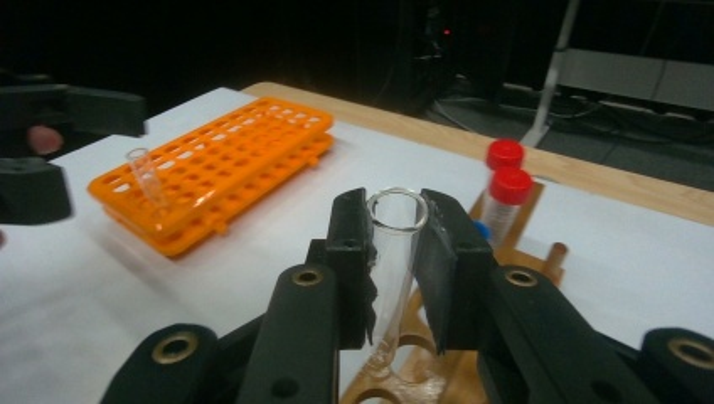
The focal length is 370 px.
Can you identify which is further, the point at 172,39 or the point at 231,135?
the point at 172,39

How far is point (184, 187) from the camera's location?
0.34 metres

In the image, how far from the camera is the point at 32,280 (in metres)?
0.32

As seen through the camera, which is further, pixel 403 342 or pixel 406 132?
pixel 406 132

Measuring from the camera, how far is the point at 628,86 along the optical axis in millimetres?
1387

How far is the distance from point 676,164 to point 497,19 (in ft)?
3.05

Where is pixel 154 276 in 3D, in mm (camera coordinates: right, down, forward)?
(-177, 66, 318)

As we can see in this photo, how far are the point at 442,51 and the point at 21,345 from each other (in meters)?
1.97

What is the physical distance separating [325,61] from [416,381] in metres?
1.62

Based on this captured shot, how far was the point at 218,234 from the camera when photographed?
356mm

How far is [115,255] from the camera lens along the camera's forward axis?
34.0 centimetres

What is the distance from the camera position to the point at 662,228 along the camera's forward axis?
1.096ft

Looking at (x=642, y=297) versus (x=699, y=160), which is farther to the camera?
(x=699, y=160)

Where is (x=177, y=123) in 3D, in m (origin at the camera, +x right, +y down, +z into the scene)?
(-0.270, -0.117, 0.550)

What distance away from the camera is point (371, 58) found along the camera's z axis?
5.075 ft

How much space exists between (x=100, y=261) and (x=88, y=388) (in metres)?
0.13

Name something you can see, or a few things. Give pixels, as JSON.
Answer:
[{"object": "uncapped clear tube", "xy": [394, 270]}, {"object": "single small clear tube", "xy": [147, 179]}]

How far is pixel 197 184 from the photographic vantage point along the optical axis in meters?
0.34
